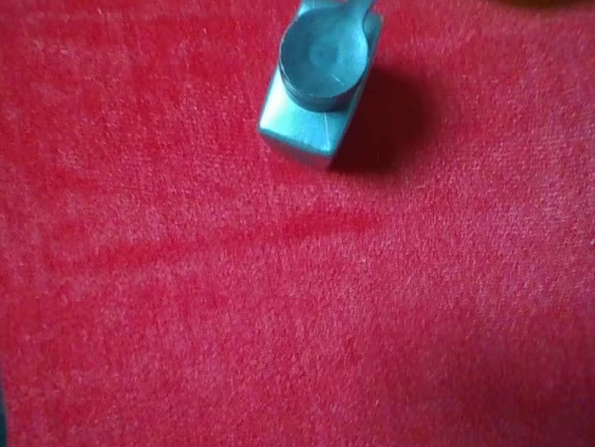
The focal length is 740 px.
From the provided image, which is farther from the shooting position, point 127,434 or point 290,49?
point 127,434

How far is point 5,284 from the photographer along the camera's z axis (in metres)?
0.397

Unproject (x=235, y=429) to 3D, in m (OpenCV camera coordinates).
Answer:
(-0.033, 0.108, 0.394)

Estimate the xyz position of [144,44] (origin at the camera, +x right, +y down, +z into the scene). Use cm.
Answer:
(-8.2, -9.6, 39.4)

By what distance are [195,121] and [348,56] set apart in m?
0.154

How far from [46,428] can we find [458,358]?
0.220 meters

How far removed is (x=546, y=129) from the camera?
387 millimetres

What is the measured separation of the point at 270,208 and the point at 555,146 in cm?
15.1

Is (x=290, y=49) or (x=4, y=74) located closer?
(x=290, y=49)

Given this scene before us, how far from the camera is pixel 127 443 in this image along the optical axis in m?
0.396

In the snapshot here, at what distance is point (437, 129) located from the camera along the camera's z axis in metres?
0.389

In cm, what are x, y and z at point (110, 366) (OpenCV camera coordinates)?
(-10.0, 7.6, 39.6)

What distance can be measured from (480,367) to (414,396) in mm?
37

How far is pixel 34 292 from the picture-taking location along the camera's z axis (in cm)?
39.6

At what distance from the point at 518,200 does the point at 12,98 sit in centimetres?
27.4

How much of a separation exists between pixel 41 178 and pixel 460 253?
22.6 centimetres

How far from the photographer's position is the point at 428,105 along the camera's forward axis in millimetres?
389

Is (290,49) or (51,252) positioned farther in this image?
(51,252)

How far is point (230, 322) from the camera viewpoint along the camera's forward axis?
393mm

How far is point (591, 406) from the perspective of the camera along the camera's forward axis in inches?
15.29

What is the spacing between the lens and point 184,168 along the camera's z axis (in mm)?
393
